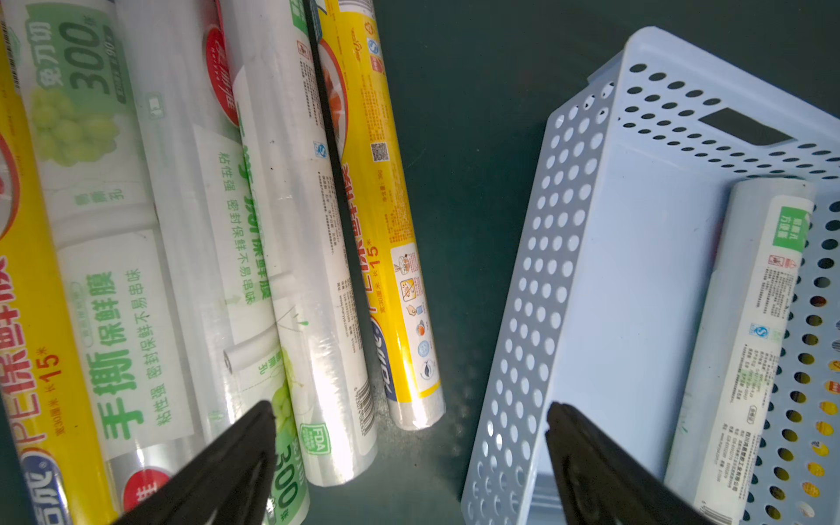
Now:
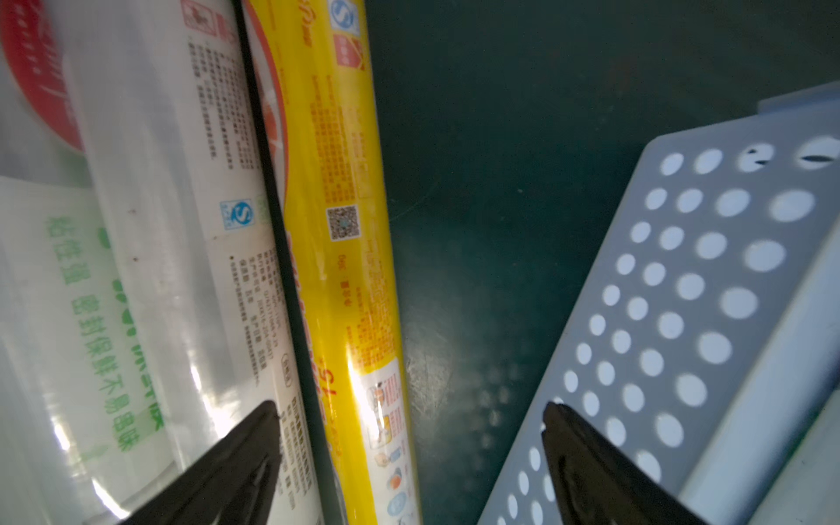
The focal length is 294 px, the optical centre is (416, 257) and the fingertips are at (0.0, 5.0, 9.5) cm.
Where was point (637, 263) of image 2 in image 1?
[551, 179]
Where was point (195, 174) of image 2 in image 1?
[302, 124]
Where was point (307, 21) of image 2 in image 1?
[358, 49]
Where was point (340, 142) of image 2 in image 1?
[376, 108]
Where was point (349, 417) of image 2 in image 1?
[389, 277]
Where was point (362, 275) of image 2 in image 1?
[391, 183]
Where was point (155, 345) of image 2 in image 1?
[274, 226]
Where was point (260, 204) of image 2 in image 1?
[327, 149]
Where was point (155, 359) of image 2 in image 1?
[273, 235]
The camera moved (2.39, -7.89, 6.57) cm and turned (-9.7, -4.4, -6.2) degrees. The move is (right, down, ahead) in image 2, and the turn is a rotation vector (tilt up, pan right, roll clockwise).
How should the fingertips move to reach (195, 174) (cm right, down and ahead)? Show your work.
In image 1: (302, 124)
Lens distortion: small
Corrected for the turn = (302, 124) rotated by (9.7, 4.4, 6.2) degrees = (336, 51)
Disparity in x = 336 - 195 = 141 px
Pixels from centre = 336 - 416 = -80 px
Depth = (focal length * move right - pixels from centre * move ahead) / disparity = (294 * 2.39 - (-80) * 6.57) / 141 = (702.66 - (-525.6)) / 141 = 1228.26 / 141 = 8.7 cm
Right of the camera: about -6.6 cm
Down from the camera: about -2.3 cm
Offset = (right, down, depth) - fingertips = (-6.6, -2.3, 8.7) - (0.0, 5.0, 9.5) = (-6.6, -7.3, -0.8) cm
Would closing now pinch that exact spot? no
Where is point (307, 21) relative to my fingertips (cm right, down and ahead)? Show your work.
In image 1: (358, 49)
Lens distortion: small
Corrected for the turn = (358, 49) rotated by (9.7, 4.4, 6.2) degrees = (403, -39)
Disparity in x = 403 - 307 = 96 px
Pixels from centre = 403 - 416 = -13 px
Depth = (focal length * move right - pixels from centre * move ahead) / disparity = (294 * 2.39 - (-13) * 6.57) / 96 = (702.66 - (-85.41)) / 96 = 788.07 / 96 = 8.2 cm
Right of the camera: about -3.0 cm
Down from the camera: about -6.2 cm
Offset = (right, down, depth) - fingertips = (-3.0, -6.2, 8.2) - (0.0, 5.0, 9.5) = (-3.0, -11.2, -1.3) cm
Would closing now pinch that exact spot? no
